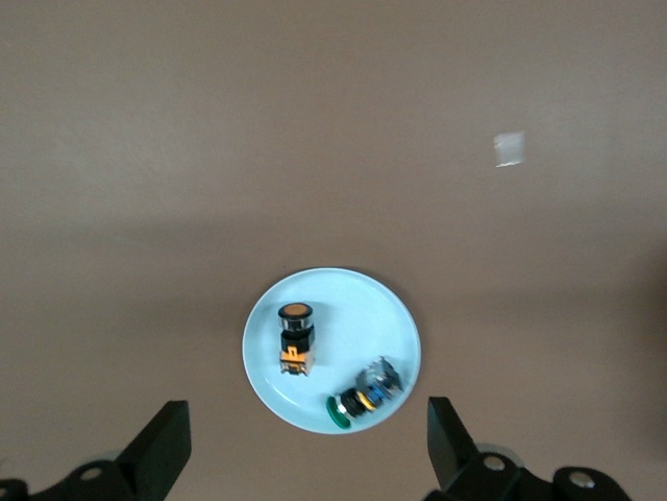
lens-to-pixel [287, 212] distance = 42 centimeters.
pixel [287, 212] ↔ pixel [643, 50] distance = 36 centimeters.
nearest to cam (pixel [172, 60]|pixel [203, 425]) = Pixel [172, 60].
distance from camera to pixel [397, 293] = 42 centimeters.
pixel [643, 50] depth (from camera) = 36 centimeters.
pixel [398, 342] camera range = 43 centimeters.
pixel [260, 276] observed depth = 43 centimeters.
Euclidean distance pixel [397, 293] to pixel [172, 60] = 33 centimeters.
